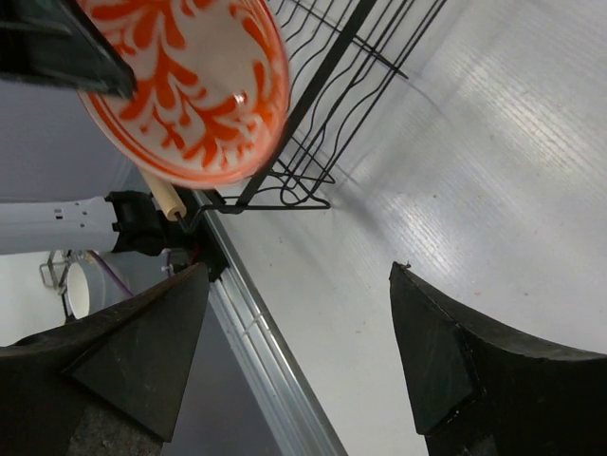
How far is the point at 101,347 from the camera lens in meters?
0.075

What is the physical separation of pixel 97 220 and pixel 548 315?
524 millimetres

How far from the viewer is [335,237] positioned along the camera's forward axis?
46.2 centimetres

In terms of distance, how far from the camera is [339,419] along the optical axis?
45.5cm

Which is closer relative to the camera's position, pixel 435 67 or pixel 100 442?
pixel 100 442

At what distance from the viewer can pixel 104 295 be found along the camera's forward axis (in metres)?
0.725

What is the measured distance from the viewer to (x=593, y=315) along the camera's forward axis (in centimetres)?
29.8

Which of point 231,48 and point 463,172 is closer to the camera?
point 231,48

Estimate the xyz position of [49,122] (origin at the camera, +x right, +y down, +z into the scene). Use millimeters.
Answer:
(-474, -188, 668)

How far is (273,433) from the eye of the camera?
52.1 centimetres

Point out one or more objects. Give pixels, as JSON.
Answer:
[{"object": "rack", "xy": [327, 90]}]

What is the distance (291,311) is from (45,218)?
0.329 metres

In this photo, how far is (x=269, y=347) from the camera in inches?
20.87

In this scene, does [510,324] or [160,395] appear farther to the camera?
[510,324]

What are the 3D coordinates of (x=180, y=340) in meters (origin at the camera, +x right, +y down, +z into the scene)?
(-0.041, 0.036, 0.118)

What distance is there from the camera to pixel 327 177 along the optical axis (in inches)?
18.57

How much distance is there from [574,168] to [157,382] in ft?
1.132

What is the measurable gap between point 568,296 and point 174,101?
33.5 cm
